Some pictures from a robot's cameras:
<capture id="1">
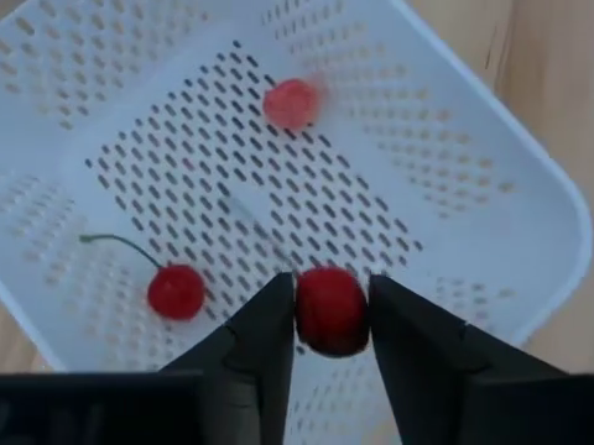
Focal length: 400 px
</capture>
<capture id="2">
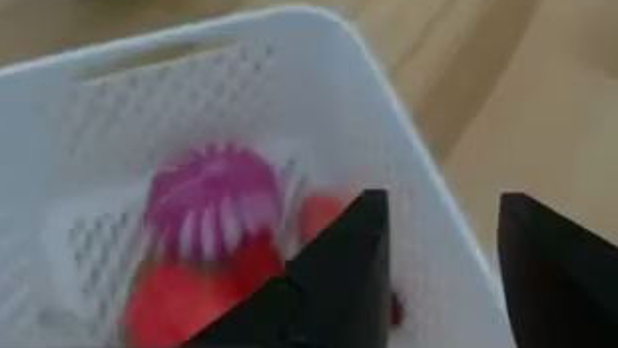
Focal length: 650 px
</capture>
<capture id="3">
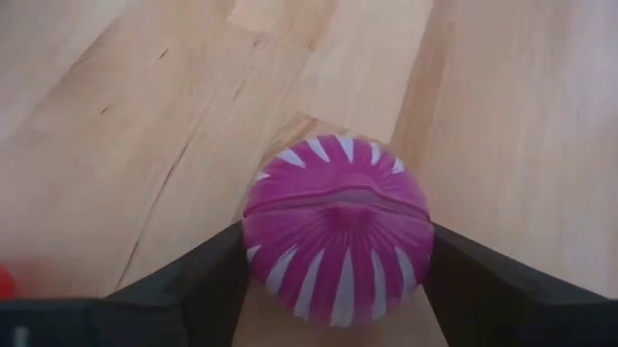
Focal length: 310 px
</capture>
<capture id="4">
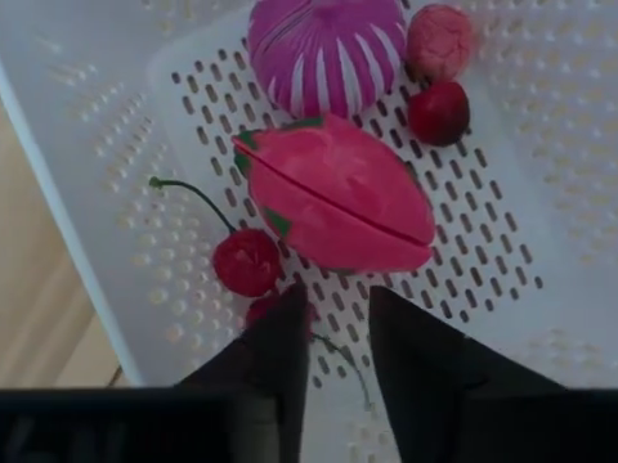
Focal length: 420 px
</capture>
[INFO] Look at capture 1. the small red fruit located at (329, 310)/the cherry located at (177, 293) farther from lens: the cherry
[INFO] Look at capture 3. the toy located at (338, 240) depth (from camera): 7.9cm
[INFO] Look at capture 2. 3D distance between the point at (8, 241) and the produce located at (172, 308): 6.3cm
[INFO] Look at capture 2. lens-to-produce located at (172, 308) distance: 23.0cm
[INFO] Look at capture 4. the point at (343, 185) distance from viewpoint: 12.5cm
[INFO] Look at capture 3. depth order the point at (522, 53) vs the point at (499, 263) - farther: the point at (522, 53)
